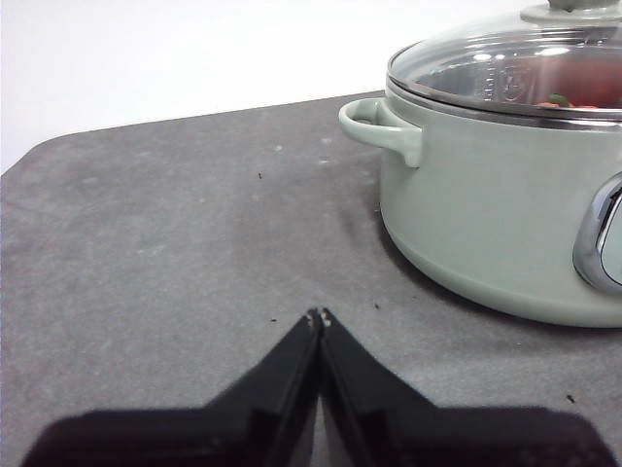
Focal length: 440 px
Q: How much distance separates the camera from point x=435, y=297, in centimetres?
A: 31cm
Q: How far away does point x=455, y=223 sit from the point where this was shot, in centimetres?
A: 26cm
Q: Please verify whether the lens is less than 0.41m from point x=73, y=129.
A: nope
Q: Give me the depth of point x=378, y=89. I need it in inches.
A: 31in
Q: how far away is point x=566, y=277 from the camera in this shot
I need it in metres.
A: 0.24m
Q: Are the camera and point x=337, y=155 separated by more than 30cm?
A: yep
